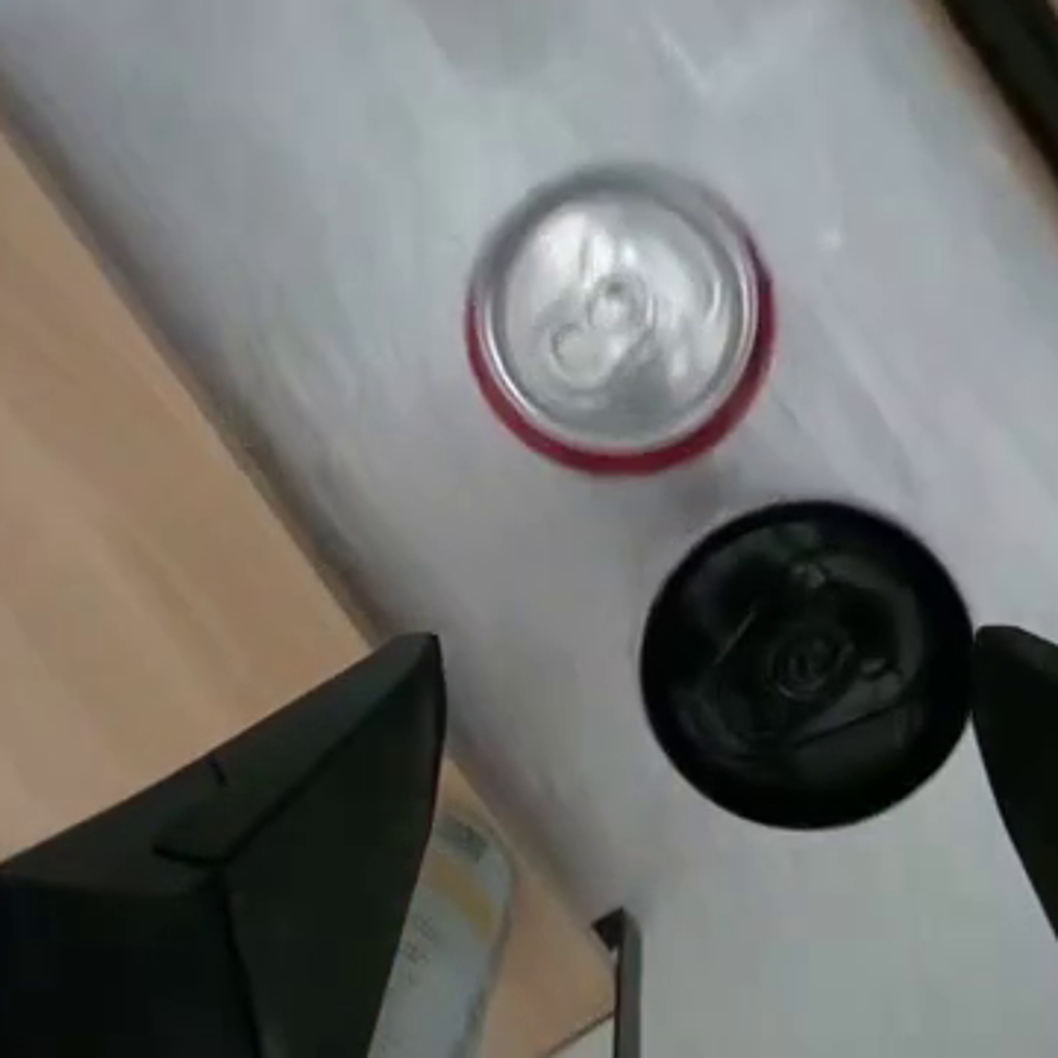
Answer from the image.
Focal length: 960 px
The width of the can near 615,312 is 0.06m.
